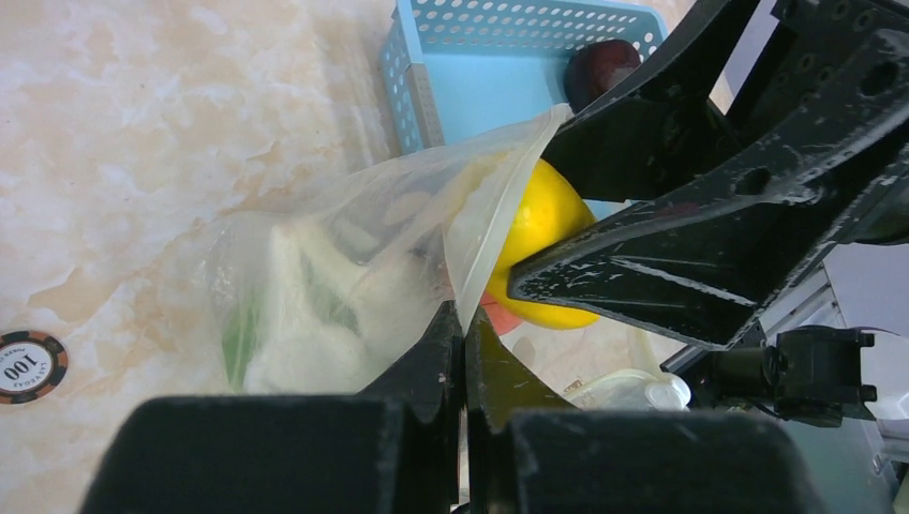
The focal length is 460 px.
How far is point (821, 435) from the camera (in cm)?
61.1
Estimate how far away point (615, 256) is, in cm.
15.2
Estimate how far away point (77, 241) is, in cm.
27.9
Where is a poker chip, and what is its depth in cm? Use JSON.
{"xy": [32, 352], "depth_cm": 25.9}
